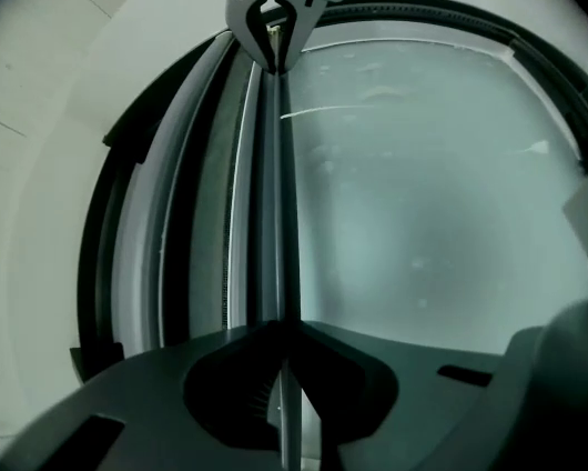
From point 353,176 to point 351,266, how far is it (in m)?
0.091

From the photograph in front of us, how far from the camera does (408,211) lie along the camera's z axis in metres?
0.152

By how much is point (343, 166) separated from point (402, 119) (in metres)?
0.122

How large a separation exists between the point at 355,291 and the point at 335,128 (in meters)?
0.185

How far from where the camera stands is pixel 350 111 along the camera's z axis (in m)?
0.188

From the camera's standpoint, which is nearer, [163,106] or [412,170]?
[412,170]

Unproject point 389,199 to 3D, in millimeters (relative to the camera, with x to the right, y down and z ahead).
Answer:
(98, -37, 158)

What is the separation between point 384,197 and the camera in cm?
15.9

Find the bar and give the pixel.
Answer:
[275, 182]

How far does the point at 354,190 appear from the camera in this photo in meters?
0.163

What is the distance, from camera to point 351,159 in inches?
6.63

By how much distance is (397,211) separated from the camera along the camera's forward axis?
0.154 m

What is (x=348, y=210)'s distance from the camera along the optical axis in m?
0.162

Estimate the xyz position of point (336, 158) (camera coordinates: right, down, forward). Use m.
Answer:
(0.047, -0.084, 0.172)

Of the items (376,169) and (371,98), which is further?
(371,98)

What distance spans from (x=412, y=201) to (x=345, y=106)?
15.4 cm

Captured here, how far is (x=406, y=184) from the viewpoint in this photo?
0.160 m
